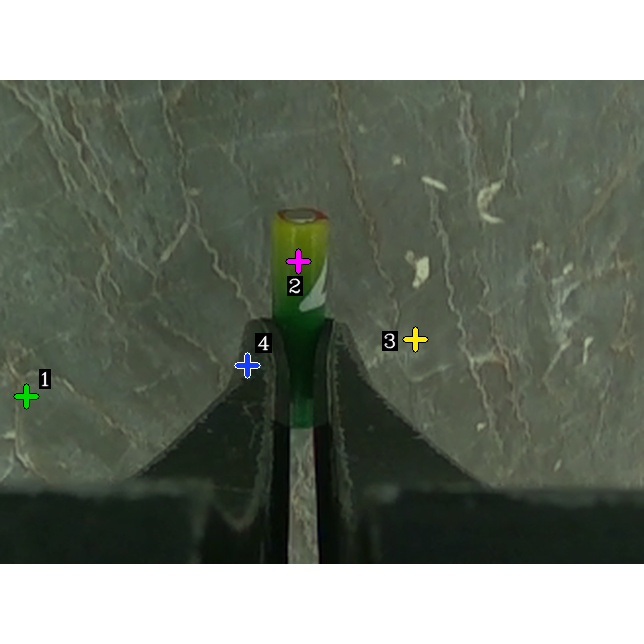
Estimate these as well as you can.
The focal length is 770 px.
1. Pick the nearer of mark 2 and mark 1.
The closer one is mark 2.
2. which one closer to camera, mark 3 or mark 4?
Mark 4, it seems.
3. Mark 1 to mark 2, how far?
About 2.6 inches apart.
